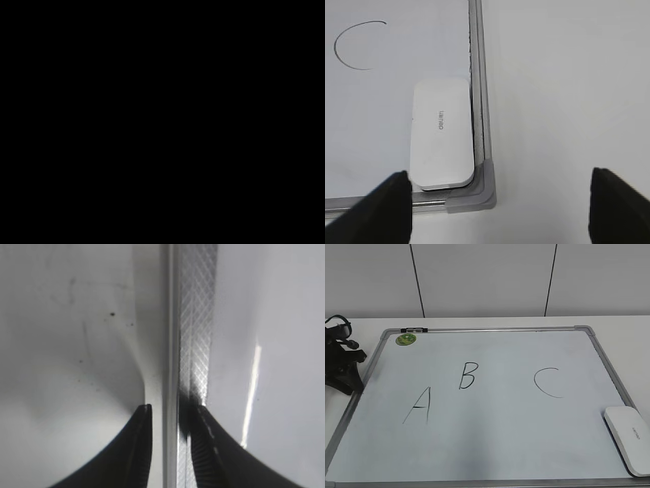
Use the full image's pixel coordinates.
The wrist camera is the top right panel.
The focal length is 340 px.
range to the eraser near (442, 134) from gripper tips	224 mm
